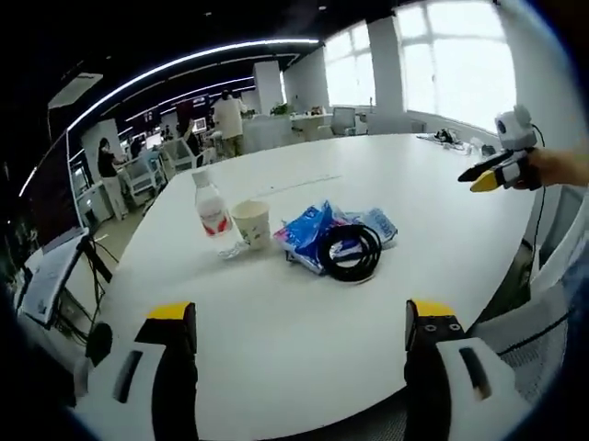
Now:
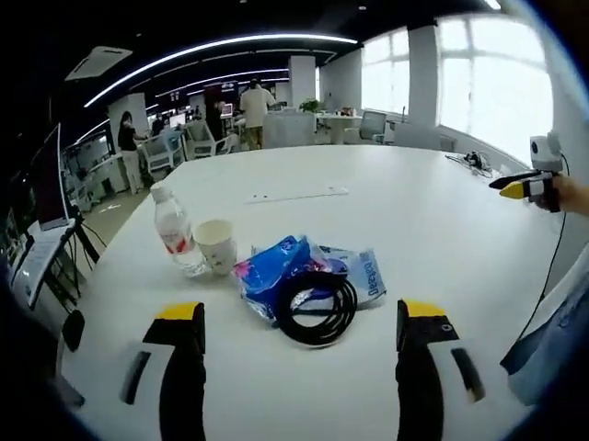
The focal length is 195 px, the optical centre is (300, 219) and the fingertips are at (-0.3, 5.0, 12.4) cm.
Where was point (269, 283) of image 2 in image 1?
[308, 240]
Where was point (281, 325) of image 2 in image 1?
[327, 271]
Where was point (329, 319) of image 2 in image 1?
[361, 260]
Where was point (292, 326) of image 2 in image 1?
[336, 269]
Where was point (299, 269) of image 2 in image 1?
[327, 227]
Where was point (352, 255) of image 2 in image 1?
[363, 214]
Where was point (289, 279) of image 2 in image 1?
[323, 235]
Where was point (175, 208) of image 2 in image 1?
[215, 191]
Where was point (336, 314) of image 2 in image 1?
[366, 255]
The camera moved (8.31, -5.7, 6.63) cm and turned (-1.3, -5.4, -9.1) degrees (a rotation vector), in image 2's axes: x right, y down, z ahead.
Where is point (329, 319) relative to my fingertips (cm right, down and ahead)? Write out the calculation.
Same point in image 1: (361, 260)
Lens distortion: too large to triangulate
Depth ~ 23.6 cm
Right of the camera ~ 3.8 cm
Down from the camera ~ 13.6 cm
From the fingertips = (right, down, depth) - fingertips = (3.8, 13.6, 23.6) - (-0.3, 5.0, 12.4) = (4.1, 8.6, 11.2) cm
Between the fingers? no
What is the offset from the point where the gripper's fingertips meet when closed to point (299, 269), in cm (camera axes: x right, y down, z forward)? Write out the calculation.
Same point in image 1: (327, 227)
Lens distortion: small
With the camera's turn undone = (327, 227) rotated by (1.3, 5.4, 9.1) degrees = (345, 228)
Parallax in x = 345 - 299 = 46 px
Pixels from centre = 345 - 300 = 45 px
Depth = (focal length * move right - pixels from centre * move ahead) / parallax = (195 * 8.31 - 45 * 6.63) / 46 = (1620.45 - 298.35) / 46 = 1322.1 / 46 = 28.7 cm
Right of the camera ~ -0.2 cm
Down from the camera ~ 7.7 cm
From the fingertips = (right, down, depth) - fingertips = (-0.2, 7.7, 28.7) - (-0.3, 5.0, 12.4) = (0.1, 2.7, 16.3) cm
Between the fingers? no
